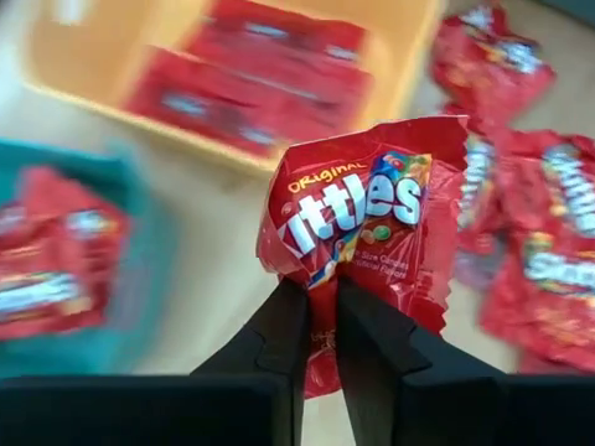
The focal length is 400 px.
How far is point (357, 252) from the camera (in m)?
0.10
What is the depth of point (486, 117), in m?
0.24
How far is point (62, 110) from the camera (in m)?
0.29
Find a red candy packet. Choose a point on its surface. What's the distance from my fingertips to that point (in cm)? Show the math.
Where the fingertips would meet: pixel (319, 297), depth ~ 11.0 cm
Red candy packet: pixel (495, 76), depth ~ 24.2 cm
Ahead = object depth - fingertip depth = 24.2 - 11.0 = 13.2 cm
Right of the fingertips ~ 11.9 cm
Down from the fingertips ~ -11.1 cm
Straight-line distance = sqrt(ahead**2 + right**2 + down**2) = sqrt(13.2**2 + 11.9**2 + (-11.1)**2) = 21.0 cm
